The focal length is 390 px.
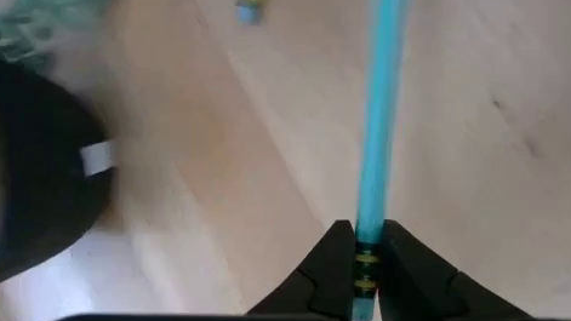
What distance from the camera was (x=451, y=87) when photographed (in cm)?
12.1

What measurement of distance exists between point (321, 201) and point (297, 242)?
0.020 meters

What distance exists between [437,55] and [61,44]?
191mm

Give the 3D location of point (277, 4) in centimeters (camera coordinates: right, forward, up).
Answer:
(-0.3, 15.2, 5.9)

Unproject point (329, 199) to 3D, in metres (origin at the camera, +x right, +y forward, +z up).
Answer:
(0.016, 0.144, -0.014)

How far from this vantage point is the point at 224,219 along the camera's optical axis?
169mm

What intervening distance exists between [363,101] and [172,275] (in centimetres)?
11.9

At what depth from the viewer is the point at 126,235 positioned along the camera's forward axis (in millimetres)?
200

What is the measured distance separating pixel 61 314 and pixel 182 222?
0.359 feet

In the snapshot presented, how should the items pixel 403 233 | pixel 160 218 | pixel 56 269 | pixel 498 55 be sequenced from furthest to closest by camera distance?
1. pixel 56 269
2. pixel 160 218
3. pixel 498 55
4. pixel 403 233

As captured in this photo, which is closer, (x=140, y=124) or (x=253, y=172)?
(x=253, y=172)

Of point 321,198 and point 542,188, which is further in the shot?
point 321,198

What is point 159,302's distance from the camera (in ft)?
0.625

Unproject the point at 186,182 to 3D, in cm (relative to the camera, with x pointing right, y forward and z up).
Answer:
(-4.3, 17.9, -1.0)

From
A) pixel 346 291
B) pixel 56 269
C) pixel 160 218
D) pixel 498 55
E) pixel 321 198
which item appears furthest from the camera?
pixel 56 269

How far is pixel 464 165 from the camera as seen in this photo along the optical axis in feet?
0.392

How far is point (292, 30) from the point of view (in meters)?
0.149

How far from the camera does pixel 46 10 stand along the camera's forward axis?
18.3 centimetres

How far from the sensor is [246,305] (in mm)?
165

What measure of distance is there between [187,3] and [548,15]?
13.8cm

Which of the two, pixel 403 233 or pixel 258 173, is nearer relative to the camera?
pixel 403 233

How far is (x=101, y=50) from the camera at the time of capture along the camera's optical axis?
20.2 centimetres

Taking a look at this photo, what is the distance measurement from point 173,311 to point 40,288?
0.103 metres
